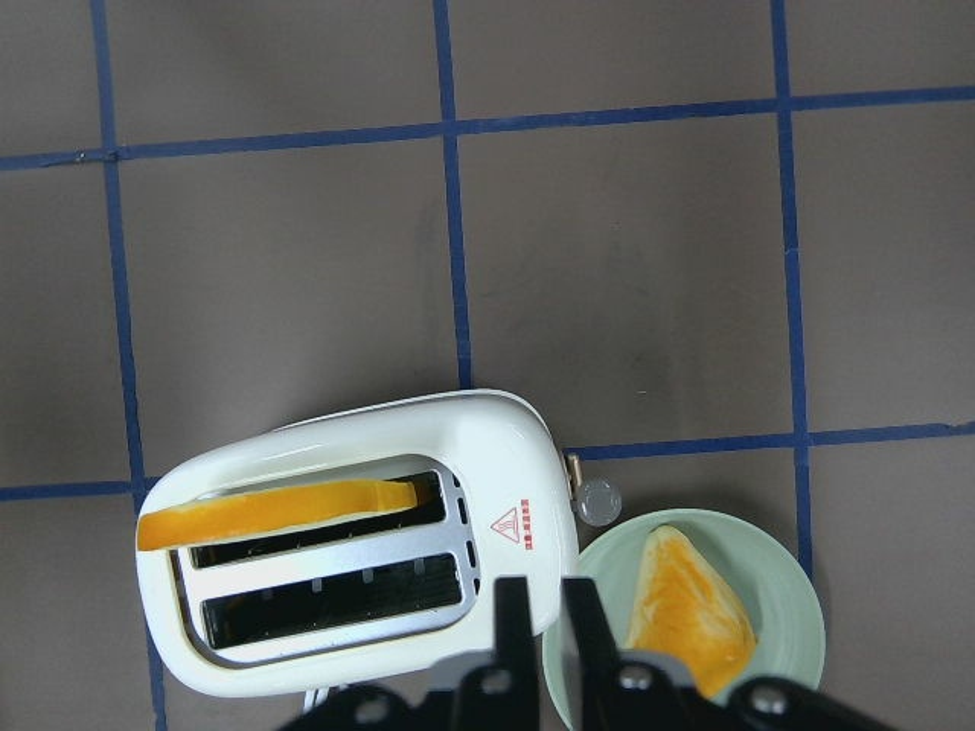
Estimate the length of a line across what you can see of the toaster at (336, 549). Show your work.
True span ≈ 21.9 cm
Opposite edges: (141, 590), (569, 502)
Span in pixels = √((569 − 141)² + (590 − 502)²) = 437 px
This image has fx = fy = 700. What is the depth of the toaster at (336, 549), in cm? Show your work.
Distance = focal length × true span ÷ span in pixels = 700 × 21.9 ÷ 437 = 35.1 cm
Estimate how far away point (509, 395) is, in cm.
49.4
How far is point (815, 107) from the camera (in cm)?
50.0
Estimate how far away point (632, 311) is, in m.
0.509
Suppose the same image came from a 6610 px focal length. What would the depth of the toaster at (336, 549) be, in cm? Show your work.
Distance = focal length × true span ÷ span in pixels = 6610 × 21.9 ÷ 437 = 331.3 cm
